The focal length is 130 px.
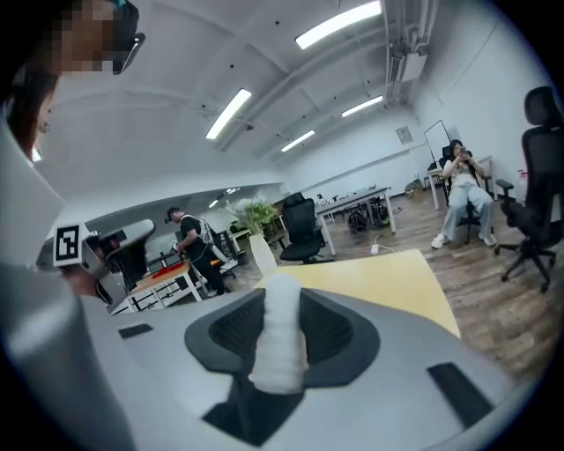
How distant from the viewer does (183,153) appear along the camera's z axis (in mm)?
2631

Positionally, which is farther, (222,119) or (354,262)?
(222,119)

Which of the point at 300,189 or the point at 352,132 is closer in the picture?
the point at 352,132

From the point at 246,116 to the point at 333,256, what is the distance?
3477 millimetres

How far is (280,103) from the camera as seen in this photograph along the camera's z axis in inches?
99.90

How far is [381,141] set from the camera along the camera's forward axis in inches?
130.09

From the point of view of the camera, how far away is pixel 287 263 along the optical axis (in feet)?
8.29

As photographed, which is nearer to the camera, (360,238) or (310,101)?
(360,238)

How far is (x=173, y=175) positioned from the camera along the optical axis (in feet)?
8.01

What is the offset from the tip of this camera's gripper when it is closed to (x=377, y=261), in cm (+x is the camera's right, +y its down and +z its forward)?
(30.6, 6.8, 25.7)

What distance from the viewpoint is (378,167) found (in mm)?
3676

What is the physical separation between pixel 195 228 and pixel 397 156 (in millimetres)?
5587

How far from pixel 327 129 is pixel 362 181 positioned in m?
2.11

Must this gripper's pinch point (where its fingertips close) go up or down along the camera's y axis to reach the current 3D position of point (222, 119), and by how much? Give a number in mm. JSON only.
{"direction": "up", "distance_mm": 1734}

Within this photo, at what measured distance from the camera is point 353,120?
11.314 ft

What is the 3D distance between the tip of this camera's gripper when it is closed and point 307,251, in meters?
1.44

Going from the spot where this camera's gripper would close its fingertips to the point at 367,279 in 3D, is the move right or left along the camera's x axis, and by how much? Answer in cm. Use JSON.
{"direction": "right", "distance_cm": 23.9}

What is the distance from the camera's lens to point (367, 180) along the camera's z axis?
13.146 ft

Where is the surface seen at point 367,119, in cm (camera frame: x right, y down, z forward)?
(272.5, -336.1, 321.2)

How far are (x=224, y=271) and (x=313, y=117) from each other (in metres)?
4.66

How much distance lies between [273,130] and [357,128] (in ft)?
9.07

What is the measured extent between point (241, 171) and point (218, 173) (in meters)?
0.80

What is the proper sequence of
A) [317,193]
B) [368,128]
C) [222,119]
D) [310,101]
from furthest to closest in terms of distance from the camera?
[317,193]
[368,128]
[310,101]
[222,119]

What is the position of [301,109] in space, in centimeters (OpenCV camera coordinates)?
(49.4, -306.9, 293.1)

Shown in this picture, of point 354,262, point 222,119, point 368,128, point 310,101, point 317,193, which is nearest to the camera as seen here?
point 354,262

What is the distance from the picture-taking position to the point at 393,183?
3.59m

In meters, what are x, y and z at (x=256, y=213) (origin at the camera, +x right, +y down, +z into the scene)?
(-0.095, -0.035, 0.469)
